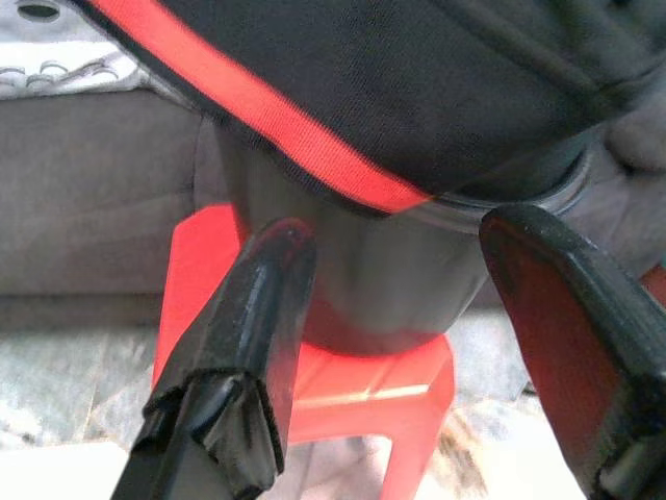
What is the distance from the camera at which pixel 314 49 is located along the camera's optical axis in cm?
13.9

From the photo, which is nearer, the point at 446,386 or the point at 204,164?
the point at 446,386

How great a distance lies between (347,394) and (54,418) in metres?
0.658

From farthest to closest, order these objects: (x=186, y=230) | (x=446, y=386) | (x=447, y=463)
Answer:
(x=447, y=463)
(x=186, y=230)
(x=446, y=386)

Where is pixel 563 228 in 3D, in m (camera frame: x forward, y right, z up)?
(0.079, 0.043, 0.003)

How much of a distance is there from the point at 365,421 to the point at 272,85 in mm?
318

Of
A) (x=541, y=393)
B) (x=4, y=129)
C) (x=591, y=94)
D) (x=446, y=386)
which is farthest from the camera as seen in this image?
(x=4, y=129)

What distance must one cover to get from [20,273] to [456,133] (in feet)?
2.241

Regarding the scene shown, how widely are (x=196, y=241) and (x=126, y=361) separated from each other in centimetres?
49.3

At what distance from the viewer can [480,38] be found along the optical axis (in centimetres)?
11.8

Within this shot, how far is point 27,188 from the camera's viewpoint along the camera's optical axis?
21.78 inches

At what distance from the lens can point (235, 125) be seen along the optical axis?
6.54 inches

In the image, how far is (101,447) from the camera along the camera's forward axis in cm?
71.0

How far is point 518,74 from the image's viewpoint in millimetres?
123

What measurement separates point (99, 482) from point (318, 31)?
79.8cm

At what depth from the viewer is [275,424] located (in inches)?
2.56

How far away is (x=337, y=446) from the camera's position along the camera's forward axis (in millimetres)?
743

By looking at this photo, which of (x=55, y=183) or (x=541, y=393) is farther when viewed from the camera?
(x=55, y=183)

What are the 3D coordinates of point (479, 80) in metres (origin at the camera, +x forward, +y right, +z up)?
(0.127, 0.043, 0.049)

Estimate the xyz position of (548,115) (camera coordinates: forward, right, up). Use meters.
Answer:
(0.126, 0.064, 0.038)

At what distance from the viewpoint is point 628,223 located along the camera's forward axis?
0.753 metres

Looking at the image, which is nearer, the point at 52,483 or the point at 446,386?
the point at 446,386

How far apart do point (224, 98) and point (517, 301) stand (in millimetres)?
129
